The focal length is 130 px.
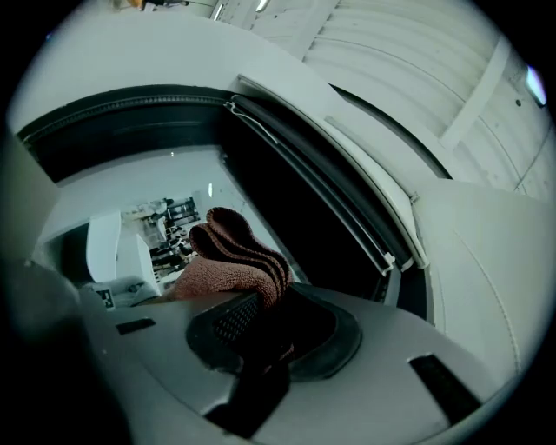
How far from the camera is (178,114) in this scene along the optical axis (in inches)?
11.64

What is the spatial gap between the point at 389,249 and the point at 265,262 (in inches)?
7.64

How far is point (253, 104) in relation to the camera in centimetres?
32.8

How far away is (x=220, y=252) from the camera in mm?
99

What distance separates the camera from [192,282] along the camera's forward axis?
80 mm

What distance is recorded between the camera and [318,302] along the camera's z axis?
2.66 inches

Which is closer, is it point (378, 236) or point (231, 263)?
point (231, 263)

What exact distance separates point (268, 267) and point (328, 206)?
14.4 cm

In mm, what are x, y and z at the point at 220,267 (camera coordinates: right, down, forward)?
(-43, 35, 89)

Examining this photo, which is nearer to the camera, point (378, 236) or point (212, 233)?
point (212, 233)

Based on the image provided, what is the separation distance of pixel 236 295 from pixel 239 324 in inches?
0.74

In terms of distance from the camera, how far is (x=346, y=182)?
0.668 ft

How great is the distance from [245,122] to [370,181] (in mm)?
322

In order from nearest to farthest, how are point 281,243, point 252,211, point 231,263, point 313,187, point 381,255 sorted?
point 231,263, point 381,255, point 313,187, point 281,243, point 252,211

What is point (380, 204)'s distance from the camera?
175mm

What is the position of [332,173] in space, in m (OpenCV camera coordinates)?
(0.094, -0.082, 0.213)

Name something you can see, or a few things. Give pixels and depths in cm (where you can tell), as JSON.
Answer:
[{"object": "cloth", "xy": [231, 260], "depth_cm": 9.7}, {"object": "glass", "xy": [114, 192]}]

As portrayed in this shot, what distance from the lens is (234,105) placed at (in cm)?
34.7
